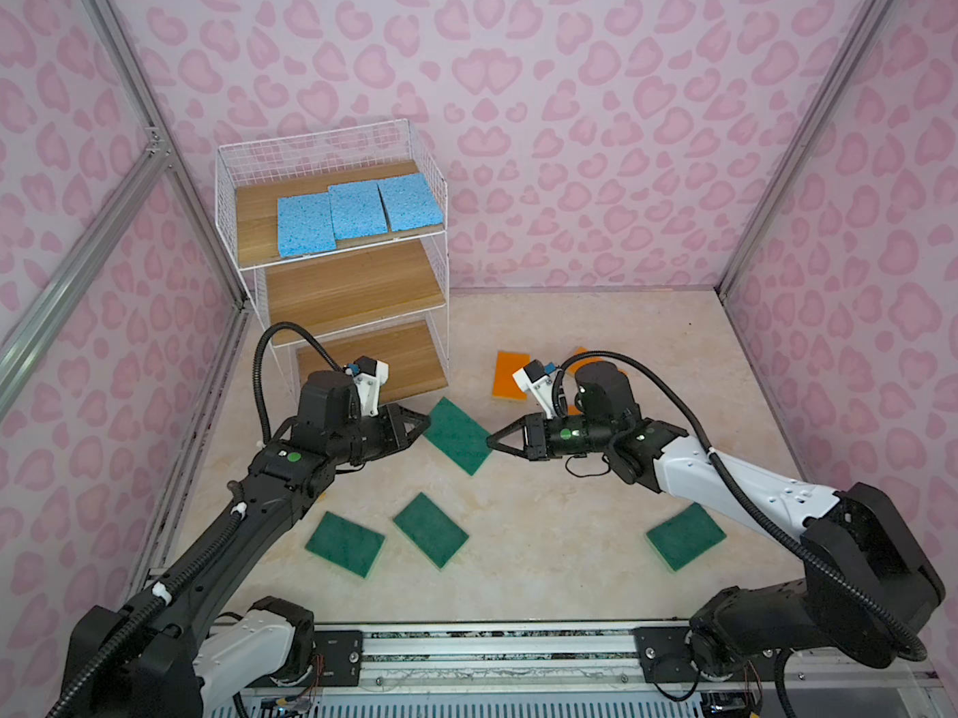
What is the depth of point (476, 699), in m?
0.72
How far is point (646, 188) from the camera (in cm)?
106.2
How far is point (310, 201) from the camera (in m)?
0.76
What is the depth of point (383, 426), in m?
0.71
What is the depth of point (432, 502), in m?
0.89
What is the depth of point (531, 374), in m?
0.77
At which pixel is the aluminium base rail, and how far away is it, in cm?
(381, 672), 73.8 cm
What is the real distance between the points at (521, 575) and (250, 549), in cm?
48.4
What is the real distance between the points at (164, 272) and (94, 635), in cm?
74.5
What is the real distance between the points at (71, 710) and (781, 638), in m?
0.67
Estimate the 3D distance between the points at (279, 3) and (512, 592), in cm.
100.3
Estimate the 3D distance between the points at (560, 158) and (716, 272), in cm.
52.2
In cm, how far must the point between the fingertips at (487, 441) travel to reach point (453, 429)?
5.6
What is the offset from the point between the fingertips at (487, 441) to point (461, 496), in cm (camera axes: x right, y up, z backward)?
-4.0, -12.1, -11.6
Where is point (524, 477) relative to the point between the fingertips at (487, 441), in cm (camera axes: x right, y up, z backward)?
7.6, -9.7, -14.8
